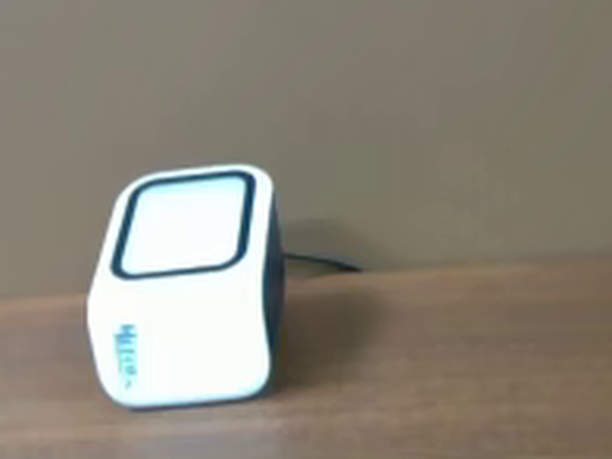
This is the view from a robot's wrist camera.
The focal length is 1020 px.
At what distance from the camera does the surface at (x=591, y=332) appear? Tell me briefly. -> Roughly 520mm from the viewpoint.
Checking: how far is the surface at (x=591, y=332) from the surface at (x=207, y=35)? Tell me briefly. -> Roughly 279mm in a straight line.
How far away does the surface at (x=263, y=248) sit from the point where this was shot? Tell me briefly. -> The depth is 529mm.
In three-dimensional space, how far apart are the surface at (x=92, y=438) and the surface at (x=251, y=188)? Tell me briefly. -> That's roughly 158mm.
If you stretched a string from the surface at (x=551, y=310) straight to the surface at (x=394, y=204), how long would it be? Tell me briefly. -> Roughly 125mm.
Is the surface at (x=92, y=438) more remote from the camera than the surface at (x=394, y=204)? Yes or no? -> No.
